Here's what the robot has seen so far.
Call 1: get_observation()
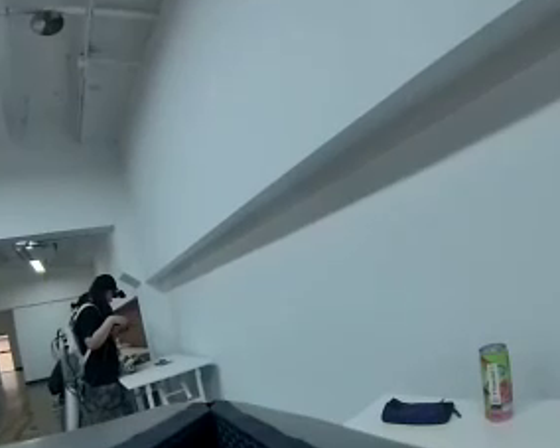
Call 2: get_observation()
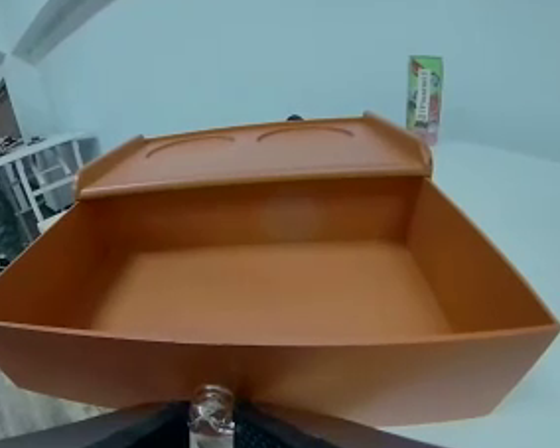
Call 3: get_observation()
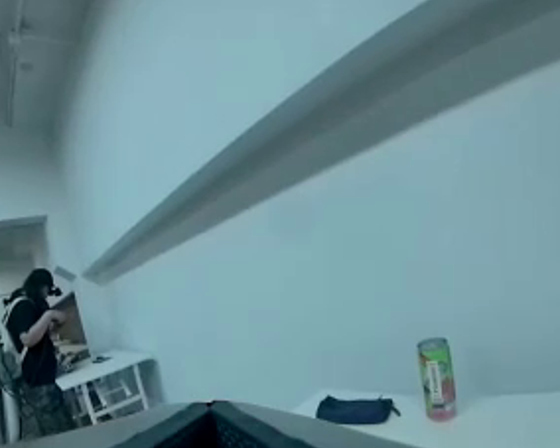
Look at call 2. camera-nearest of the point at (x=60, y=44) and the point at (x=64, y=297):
point at (x=64, y=297)
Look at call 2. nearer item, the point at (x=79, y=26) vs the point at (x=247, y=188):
point at (x=247, y=188)
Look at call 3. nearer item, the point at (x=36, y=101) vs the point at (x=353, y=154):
point at (x=353, y=154)
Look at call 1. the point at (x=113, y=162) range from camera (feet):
9.5
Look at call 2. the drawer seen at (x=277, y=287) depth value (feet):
0.6
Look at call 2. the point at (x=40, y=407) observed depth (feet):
2.4
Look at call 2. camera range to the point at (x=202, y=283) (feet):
0.6
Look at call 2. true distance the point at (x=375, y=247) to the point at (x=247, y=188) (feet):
0.3
